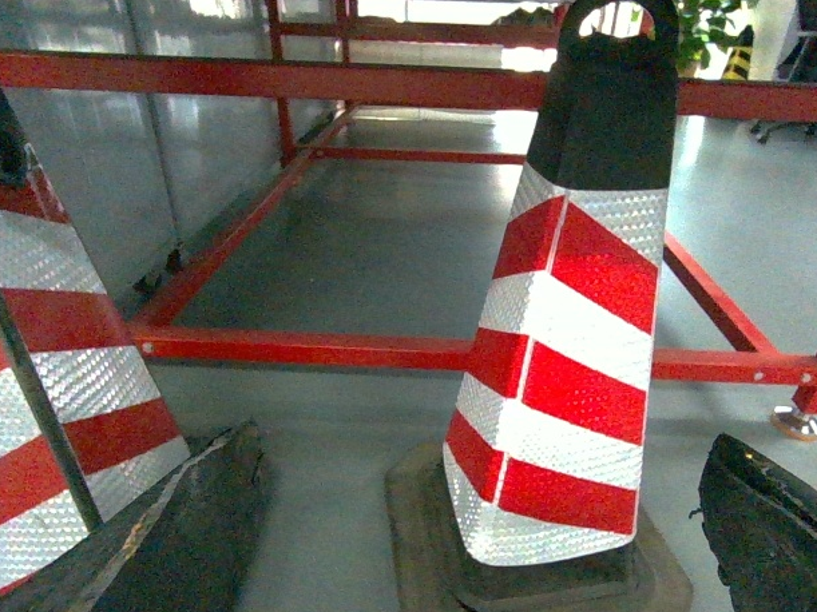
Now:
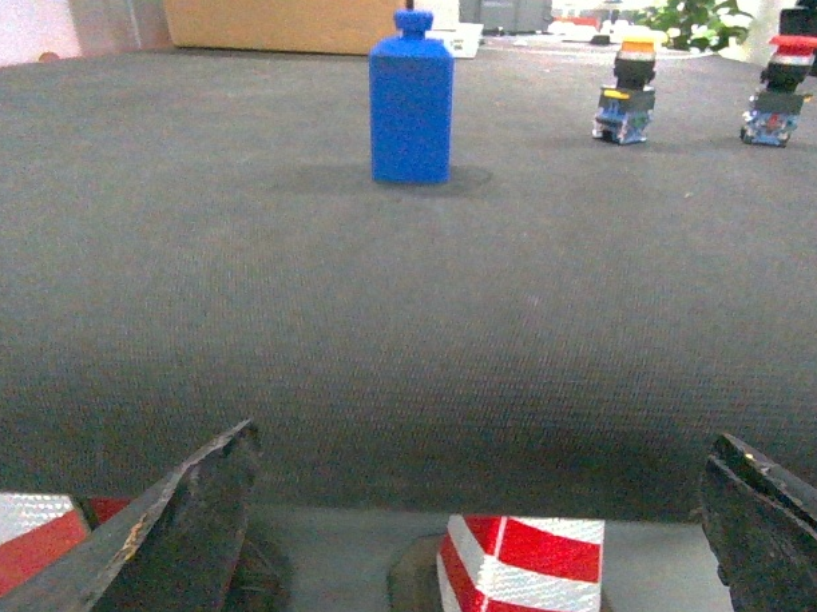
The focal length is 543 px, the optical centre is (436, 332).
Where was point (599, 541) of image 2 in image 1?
[645, 387]
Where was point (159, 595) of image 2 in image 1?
on the gripper
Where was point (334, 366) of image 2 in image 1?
out of view
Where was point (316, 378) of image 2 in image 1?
out of view
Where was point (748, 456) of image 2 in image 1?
on the gripper
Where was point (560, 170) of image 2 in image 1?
out of view
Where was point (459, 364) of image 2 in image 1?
out of view
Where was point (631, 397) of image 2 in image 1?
out of view
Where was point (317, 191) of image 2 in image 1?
out of view
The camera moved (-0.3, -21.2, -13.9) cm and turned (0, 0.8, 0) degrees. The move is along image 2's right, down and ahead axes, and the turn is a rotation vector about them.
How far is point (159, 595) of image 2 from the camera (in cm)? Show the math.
Same point in image 1: it moves with the camera, so can't triangulate
Depth by eye ≈ 7.1 cm
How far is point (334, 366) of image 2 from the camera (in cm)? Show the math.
Same point in image 1: out of view, so can't triangulate
Depth by eye ≈ 19.0 cm
